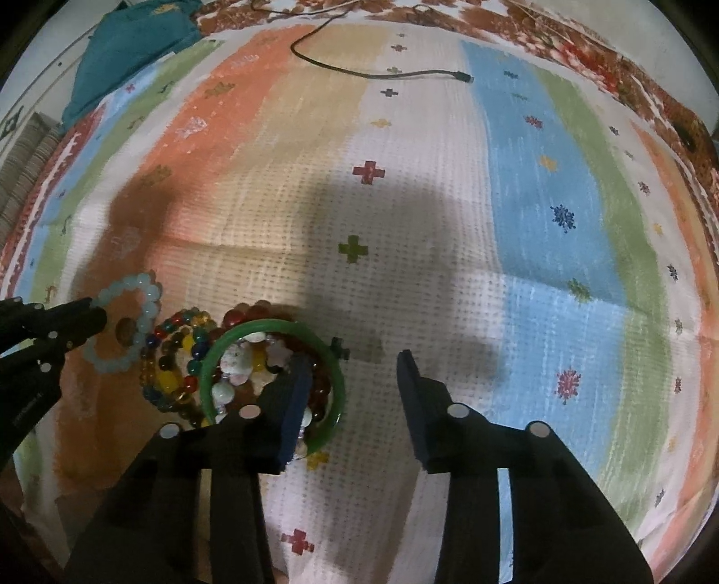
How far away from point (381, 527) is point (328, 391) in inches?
3.16

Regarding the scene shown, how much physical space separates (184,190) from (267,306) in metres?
0.124

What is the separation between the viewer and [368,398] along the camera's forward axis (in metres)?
0.128

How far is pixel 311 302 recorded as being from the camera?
14.4cm

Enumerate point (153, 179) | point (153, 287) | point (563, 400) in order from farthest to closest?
point (153, 179) > point (153, 287) > point (563, 400)

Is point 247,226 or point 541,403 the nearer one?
point 541,403

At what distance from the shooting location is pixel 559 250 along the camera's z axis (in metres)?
0.144

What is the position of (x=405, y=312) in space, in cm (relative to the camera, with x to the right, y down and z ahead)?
(2.3, 0.9, 13.8)

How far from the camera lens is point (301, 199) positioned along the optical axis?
0.531 ft

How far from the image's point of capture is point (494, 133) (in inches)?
7.06

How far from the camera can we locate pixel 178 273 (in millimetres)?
152

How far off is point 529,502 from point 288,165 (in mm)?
211

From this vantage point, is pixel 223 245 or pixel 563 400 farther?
pixel 223 245

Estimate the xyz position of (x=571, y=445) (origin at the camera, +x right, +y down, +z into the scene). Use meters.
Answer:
(0.129, 0.091, 0.111)

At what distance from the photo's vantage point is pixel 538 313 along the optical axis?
0.132 metres

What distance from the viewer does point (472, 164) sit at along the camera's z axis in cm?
16.8

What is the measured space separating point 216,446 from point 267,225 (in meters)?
0.129
